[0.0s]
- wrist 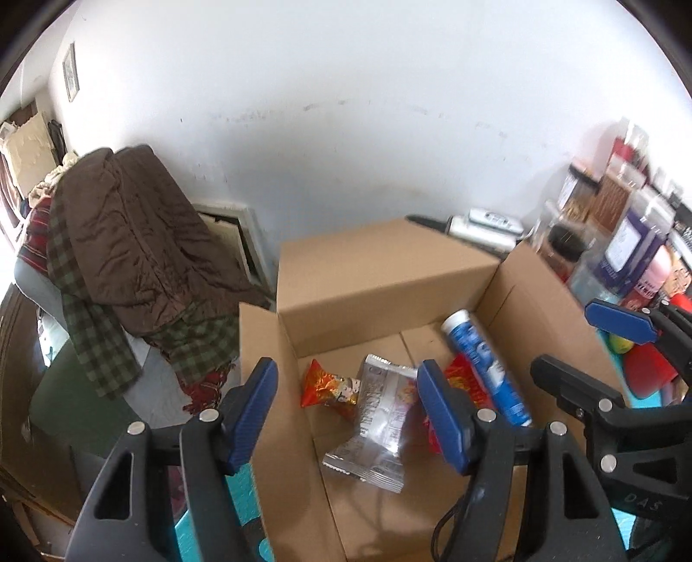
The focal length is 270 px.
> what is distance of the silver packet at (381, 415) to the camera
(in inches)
7.6
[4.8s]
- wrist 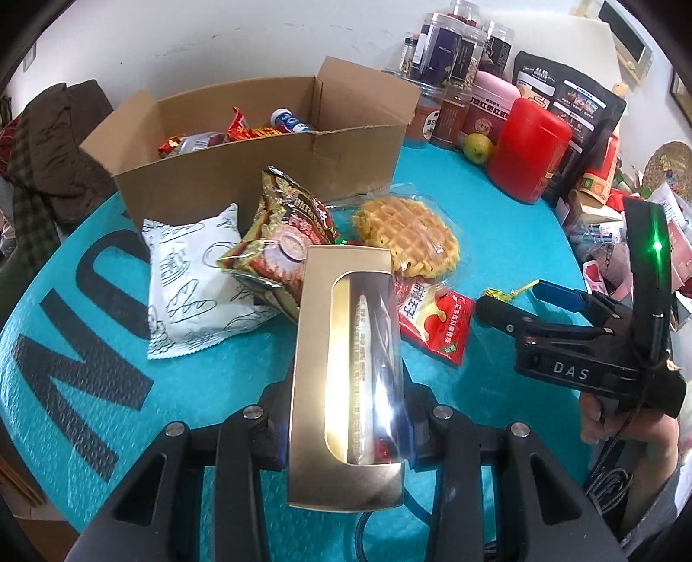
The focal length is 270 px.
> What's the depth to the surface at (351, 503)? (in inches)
2.5
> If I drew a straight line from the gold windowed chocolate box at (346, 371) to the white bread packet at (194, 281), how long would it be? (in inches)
3.9
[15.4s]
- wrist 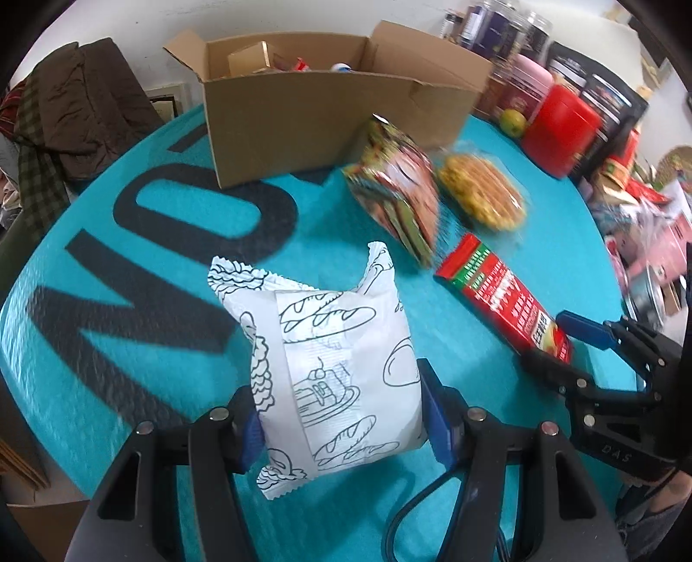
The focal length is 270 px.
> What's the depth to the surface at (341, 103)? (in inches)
5.7
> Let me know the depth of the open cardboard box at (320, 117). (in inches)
5.9
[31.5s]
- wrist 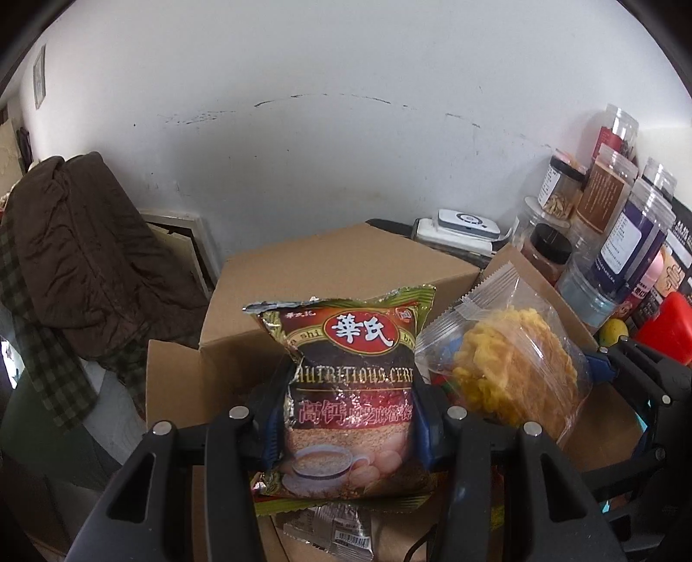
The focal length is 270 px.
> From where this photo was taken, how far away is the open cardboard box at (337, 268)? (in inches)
9.8
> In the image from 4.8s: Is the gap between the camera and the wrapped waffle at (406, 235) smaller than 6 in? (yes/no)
no
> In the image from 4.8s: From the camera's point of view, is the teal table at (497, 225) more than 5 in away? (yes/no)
yes
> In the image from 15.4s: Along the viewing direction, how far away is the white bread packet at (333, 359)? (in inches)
3.1
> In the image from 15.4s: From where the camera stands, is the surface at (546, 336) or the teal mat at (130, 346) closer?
teal mat at (130, 346)
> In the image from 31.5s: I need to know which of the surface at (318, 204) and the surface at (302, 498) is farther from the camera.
surface at (318, 204)
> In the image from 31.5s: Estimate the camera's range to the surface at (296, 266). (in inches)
10.6
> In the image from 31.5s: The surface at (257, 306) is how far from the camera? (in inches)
3.8
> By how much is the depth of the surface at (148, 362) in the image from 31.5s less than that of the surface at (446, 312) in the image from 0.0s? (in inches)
7.1
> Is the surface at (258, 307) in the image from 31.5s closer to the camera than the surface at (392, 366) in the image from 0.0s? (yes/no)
yes
